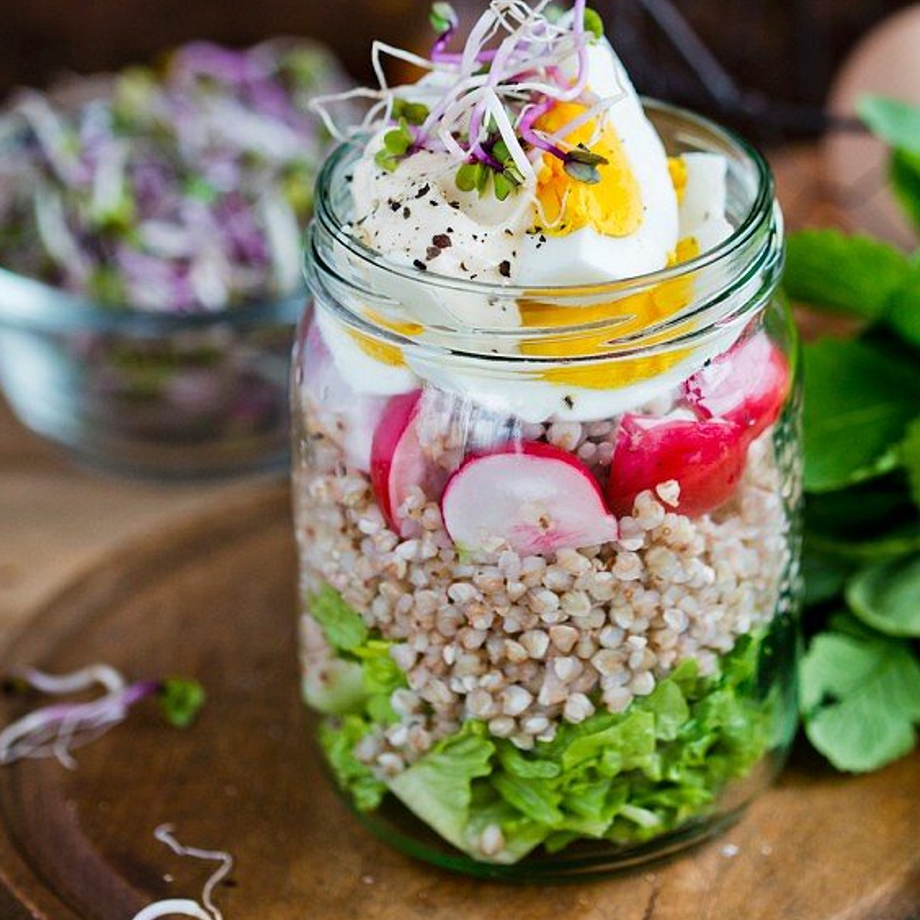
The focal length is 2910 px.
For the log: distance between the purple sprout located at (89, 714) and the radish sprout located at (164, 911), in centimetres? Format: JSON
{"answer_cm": 5.7}

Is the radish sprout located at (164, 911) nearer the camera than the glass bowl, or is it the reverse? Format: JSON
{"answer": "radish sprout"}

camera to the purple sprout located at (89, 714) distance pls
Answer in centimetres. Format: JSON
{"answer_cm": 53.7}

